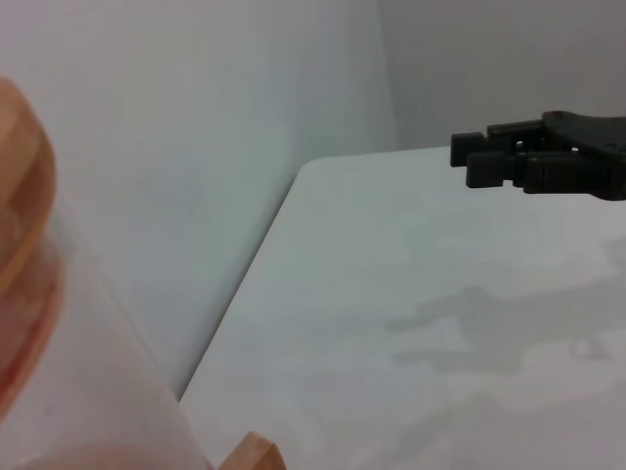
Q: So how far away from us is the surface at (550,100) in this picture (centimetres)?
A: About 99.6cm
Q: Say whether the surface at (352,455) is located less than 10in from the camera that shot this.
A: No
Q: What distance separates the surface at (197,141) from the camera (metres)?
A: About 0.490m
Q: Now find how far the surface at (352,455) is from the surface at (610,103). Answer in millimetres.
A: About 839mm
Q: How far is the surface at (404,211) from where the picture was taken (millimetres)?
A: About 564mm
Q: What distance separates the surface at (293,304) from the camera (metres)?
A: About 0.493m
